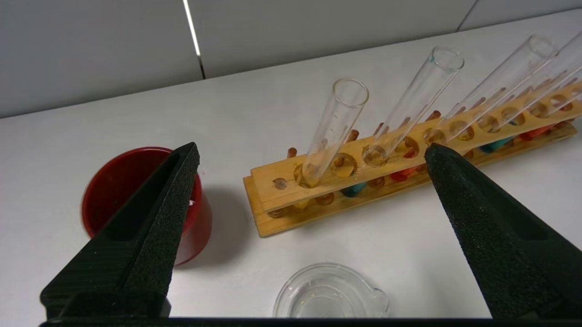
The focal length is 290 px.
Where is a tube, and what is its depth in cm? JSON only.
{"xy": [443, 64], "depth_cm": 15.5}
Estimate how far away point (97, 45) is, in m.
0.310
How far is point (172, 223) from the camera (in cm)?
9.6
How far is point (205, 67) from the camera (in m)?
0.382
